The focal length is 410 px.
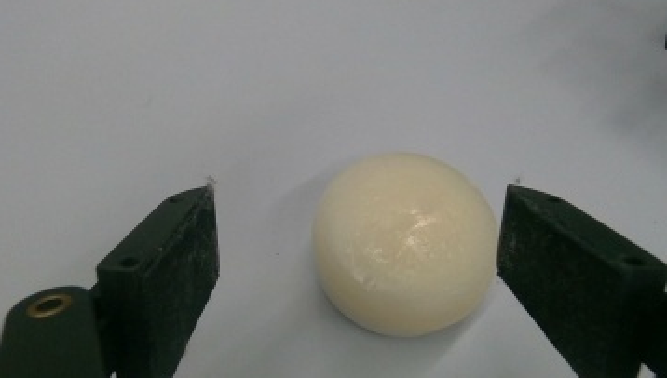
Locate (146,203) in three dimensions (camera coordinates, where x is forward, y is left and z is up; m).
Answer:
(0.177, 0.084, -0.007)

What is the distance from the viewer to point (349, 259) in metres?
0.135

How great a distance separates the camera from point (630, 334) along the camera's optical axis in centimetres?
6.8

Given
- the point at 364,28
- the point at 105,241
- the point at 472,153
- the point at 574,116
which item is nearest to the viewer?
the point at 105,241

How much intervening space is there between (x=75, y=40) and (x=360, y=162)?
20.0 cm

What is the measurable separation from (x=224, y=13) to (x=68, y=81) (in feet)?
0.336

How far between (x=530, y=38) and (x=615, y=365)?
24.5cm

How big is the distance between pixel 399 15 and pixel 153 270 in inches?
9.90

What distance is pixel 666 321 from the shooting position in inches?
2.63

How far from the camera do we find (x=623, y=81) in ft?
0.807

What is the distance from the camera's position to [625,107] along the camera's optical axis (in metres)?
0.234

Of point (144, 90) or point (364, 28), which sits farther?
point (364, 28)

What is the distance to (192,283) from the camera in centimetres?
8.2

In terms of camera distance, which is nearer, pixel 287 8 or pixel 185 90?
pixel 185 90

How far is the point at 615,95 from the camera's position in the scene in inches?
9.36

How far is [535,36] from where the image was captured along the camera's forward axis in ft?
0.874

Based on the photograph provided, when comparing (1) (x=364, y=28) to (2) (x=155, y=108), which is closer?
(2) (x=155, y=108)

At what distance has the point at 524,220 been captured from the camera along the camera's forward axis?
0.091 meters

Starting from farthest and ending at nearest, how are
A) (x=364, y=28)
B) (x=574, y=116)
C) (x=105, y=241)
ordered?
1. (x=364, y=28)
2. (x=574, y=116)
3. (x=105, y=241)

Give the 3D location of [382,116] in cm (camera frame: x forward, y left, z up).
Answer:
(21.6, -2.6, 3.9)

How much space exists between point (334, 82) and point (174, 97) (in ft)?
0.289

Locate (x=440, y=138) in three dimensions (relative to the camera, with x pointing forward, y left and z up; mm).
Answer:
(210, -55, 26)

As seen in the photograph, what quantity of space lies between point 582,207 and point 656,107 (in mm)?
97
